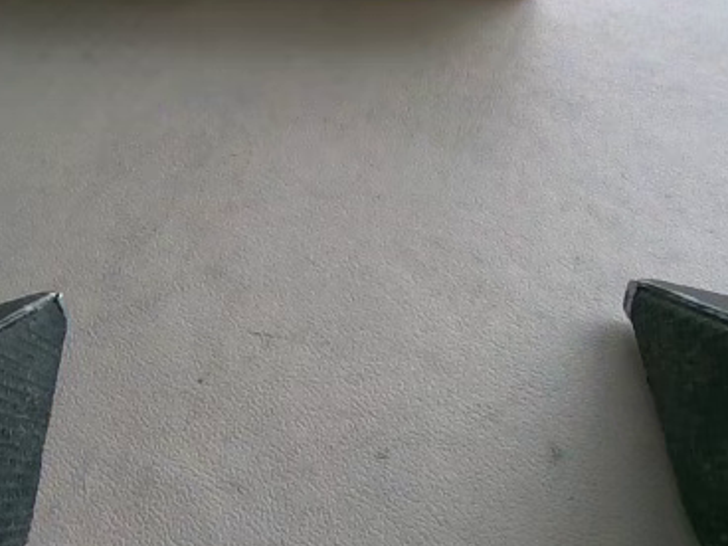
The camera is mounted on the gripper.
### What's the distance from my viewpoint to the spot at 12,125?
0.129 meters

### Depth of the spot at 626,384 from the viewer?
0.104 meters

### Distance, the spot at 584,505 to the spot at 626,384?
0.018 meters

### For the spot at 452,24 and the spot at 455,202, how much farther from the camera is the first?
0.027 meters

### Please tell me the depth of the spot at 584,505 as seen from the camera.
0.094 meters

